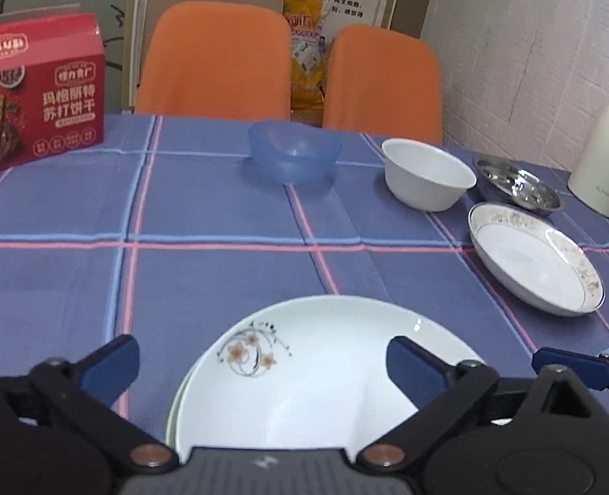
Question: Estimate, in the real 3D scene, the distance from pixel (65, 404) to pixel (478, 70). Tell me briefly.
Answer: ~130.6 centimetres

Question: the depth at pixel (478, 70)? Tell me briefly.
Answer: Roughly 107.0 centimetres from the viewpoint.

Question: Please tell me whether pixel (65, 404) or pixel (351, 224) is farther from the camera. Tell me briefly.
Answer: Pixel (351, 224) is the more distant one.

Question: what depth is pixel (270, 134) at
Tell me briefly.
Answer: It's roughly 43.3 centimetres from the lens.

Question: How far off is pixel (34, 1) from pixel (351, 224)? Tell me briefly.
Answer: About 143.8 centimetres apart.

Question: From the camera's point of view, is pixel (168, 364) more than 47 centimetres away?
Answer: No.

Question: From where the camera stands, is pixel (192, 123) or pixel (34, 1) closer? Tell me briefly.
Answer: Pixel (192, 123) is nearer.

